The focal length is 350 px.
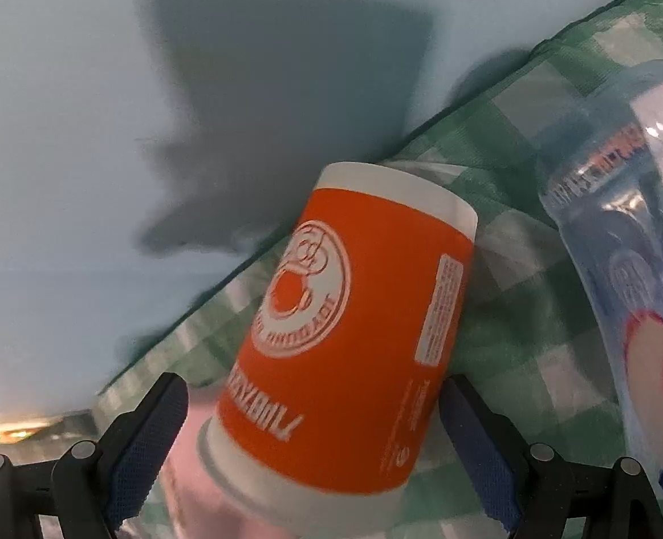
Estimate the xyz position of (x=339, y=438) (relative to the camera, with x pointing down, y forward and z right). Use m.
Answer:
(0.044, 0.086, 0.002)

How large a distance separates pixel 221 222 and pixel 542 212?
5.80 inches

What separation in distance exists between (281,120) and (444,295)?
3.38 inches

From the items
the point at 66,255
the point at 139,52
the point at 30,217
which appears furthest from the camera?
the point at 66,255

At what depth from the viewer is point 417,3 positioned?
3.57 inches

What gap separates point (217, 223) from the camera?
171 mm

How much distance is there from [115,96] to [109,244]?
0.277ft

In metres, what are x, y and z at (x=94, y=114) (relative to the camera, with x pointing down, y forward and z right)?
(-0.049, 0.082, -0.071)

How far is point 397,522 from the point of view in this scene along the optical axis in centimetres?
14.4

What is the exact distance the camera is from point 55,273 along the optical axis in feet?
0.45

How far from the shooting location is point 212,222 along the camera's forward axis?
0.552ft

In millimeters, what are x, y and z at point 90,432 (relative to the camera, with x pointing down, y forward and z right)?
(282, 463, -422)

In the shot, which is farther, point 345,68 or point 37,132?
point 345,68

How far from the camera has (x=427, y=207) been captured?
10.0 centimetres

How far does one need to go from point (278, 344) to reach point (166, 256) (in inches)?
4.45

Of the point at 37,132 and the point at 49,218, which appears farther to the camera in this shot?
the point at 49,218

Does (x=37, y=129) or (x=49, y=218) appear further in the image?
(x=49, y=218)

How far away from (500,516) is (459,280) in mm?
70

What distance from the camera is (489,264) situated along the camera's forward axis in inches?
5.14

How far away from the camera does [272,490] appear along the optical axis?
0.272ft

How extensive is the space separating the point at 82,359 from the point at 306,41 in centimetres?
31.1

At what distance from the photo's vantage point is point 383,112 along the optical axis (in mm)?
141

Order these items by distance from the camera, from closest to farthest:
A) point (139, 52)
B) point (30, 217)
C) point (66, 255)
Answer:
1. point (139, 52)
2. point (30, 217)
3. point (66, 255)
